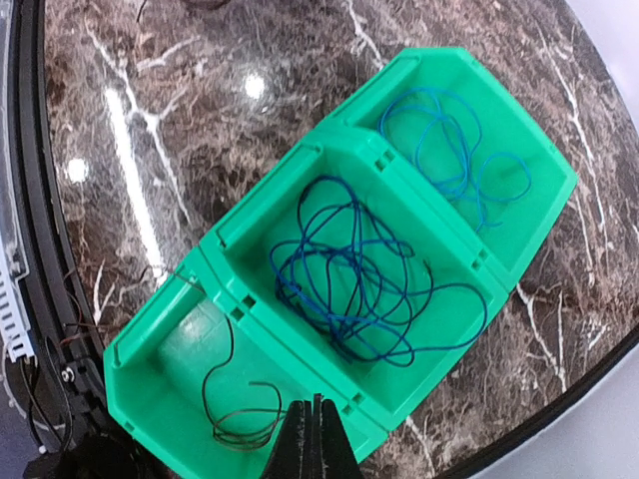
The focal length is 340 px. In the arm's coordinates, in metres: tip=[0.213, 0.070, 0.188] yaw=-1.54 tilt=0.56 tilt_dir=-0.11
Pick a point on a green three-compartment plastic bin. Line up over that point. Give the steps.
Green three-compartment plastic bin: at (158, 359)
Spot straight below the gripper: (297, 348)
Error right in the image ≈ -0.115 m
Error up in the image ≈ -0.028 m
Image right, in the arm's axes = (cos(yaw), sin(yaw)) = (cos(-1.54), sin(-1.54)) = (0.031, -1.000)
Image up, in the arm's axes = (-sin(yaw), cos(yaw)) = (1.000, 0.031)
Move = error right × image right + error up × image up = -0.115 × (0.031, -1.000) + (-0.028) × (1.000, 0.031) = (-0.032, 0.114) m
Target = tip + move = (0.213, 0.070) + (-0.032, 0.114) = (0.181, 0.184) m
Length of the move = √((-0.032)² + 0.114²) = 0.118 m
Already lined up (within 0.02 m)? 0.118 ≥ 0.02, so no
